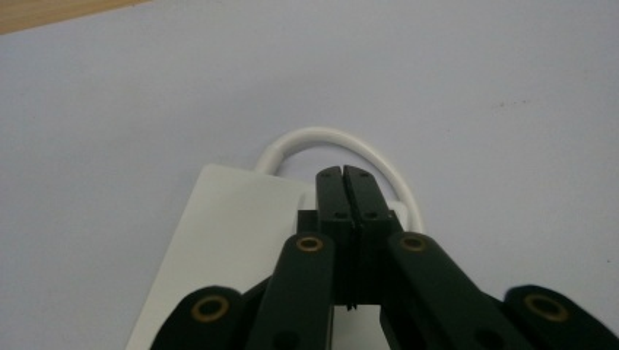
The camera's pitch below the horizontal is 62°.
